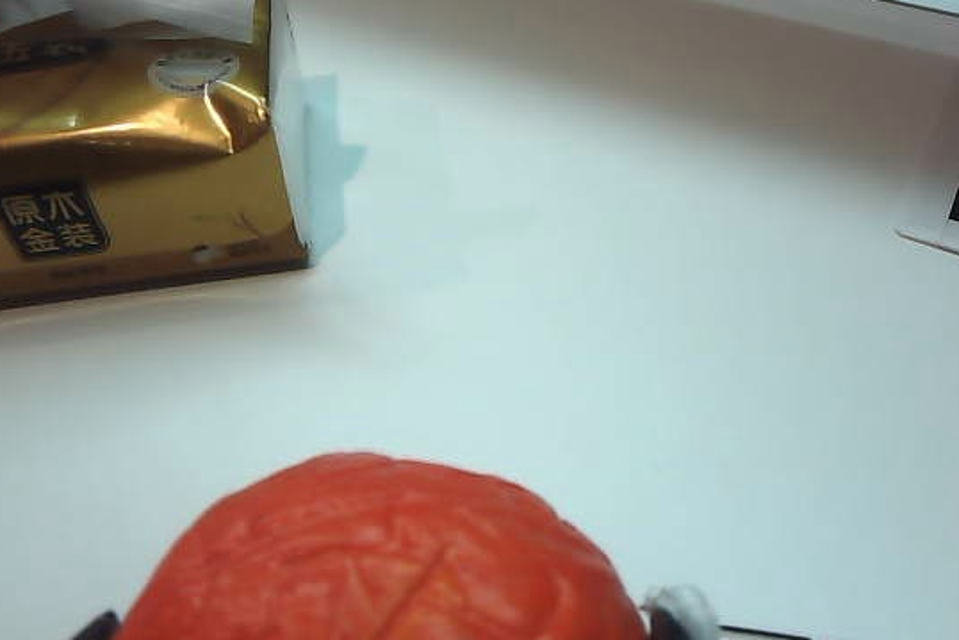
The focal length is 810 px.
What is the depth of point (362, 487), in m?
0.099
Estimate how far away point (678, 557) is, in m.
0.188
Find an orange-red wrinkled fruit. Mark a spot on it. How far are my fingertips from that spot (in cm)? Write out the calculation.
Where the fingertips would meet: pixel (392, 624), depth ≈ 9.6 cm
Orange-red wrinkled fruit: pixel (364, 596), depth ≈ 8.4 cm
Ahead = object depth - fingertip depth = 8.4 - 9.6 = -1.2 cm
Right of the fingertips ≈ -0.2 cm
Down from the fingertips ≈ -0.7 cm
Distance = √(ahead² + right² + down²) = √((-1.2)² + (-0.2)² + (-0.7)²) = 1.4 cm
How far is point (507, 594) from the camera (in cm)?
8.5
